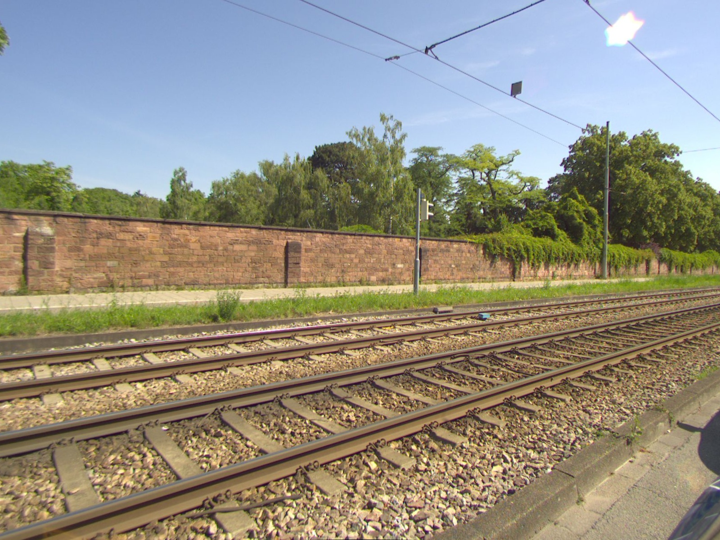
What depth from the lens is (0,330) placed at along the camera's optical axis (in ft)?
21.3

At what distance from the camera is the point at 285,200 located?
5091 cm

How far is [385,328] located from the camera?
373 inches

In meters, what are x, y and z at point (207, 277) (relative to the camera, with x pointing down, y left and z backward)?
(0.23, 4.81, -14.13)

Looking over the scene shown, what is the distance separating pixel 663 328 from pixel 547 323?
257 cm

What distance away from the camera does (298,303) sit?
986 cm

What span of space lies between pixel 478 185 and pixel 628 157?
1585 cm

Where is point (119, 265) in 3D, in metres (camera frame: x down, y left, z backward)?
(-0.12, 6.68, -12.52)

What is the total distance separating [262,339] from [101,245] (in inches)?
279

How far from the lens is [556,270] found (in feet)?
94.1

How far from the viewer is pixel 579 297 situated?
17.5 meters

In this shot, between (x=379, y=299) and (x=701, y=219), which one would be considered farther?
(x=701, y=219)

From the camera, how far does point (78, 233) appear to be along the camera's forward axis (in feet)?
39.1

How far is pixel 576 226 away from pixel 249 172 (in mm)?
49638

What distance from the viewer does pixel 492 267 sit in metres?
23.9

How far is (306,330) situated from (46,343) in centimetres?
408

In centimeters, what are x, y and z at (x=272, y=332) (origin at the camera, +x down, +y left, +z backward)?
(109, 158, -812)

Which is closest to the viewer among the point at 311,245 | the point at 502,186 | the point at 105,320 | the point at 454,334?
the point at 105,320

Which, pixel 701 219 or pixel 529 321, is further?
pixel 701 219

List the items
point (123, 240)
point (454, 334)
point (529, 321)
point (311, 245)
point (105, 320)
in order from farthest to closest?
1. point (311, 245)
2. point (123, 240)
3. point (529, 321)
4. point (454, 334)
5. point (105, 320)

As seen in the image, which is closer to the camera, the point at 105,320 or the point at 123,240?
the point at 105,320

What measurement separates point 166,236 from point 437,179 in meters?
62.7

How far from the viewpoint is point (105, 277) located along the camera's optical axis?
40.5 feet
